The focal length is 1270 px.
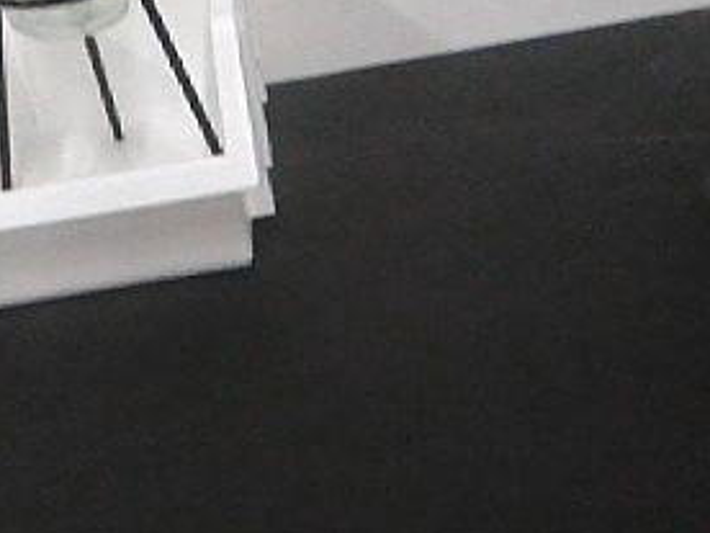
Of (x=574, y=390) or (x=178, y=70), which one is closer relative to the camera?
(x=574, y=390)

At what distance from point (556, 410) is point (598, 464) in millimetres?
34

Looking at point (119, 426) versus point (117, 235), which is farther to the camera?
point (117, 235)

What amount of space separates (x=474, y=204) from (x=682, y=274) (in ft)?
0.377

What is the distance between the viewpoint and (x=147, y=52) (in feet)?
2.240

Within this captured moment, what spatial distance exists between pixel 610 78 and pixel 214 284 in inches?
10.52

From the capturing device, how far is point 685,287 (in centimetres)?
54.5

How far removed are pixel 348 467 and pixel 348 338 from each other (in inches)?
3.20

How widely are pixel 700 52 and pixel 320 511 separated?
1.315ft

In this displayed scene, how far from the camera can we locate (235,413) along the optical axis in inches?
20.18

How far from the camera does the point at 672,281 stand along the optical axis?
0.548 m

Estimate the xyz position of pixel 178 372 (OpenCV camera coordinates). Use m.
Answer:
(-0.075, 0.045, 0.540)

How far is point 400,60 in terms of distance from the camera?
31.01 inches

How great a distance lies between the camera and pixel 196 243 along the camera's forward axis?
59.6cm

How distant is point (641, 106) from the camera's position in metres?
0.683

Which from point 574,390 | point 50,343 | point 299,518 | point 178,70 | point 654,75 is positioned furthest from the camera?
point 654,75

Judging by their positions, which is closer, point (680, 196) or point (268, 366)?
point (268, 366)

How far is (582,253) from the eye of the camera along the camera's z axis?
576 mm

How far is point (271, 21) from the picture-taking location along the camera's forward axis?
77.2 centimetres

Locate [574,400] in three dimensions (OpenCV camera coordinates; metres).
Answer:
(0.085, 0.052, 0.493)

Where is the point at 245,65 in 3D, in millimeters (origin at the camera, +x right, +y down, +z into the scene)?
(-51, -94, 599)

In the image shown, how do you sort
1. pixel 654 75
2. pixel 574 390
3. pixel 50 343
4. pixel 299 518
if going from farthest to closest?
pixel 654 75
pixel 50 343
pixel 574 390
pixel 299 518

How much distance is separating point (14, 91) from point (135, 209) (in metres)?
0.156
